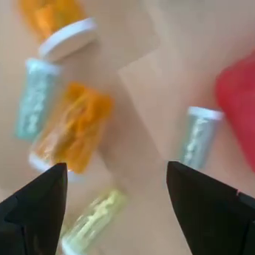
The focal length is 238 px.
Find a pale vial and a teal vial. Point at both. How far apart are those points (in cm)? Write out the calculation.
Pale vial: at (195, 136), depth ~ 19.7 cm
Teal vial: at (32, 96), depth ~ 18.6 cm
Gap across the image ~ 13.6 cm
Depth gap = 19.7 - 18.6 = 1.1 cm
Total distance = sqrt(gap across the image**2 + depth gap**2) = sqrt(13.6**2 + 1.1**2) = 13.6 cm
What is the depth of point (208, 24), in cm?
20.0
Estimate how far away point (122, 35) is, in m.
0.199
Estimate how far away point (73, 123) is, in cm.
17.2
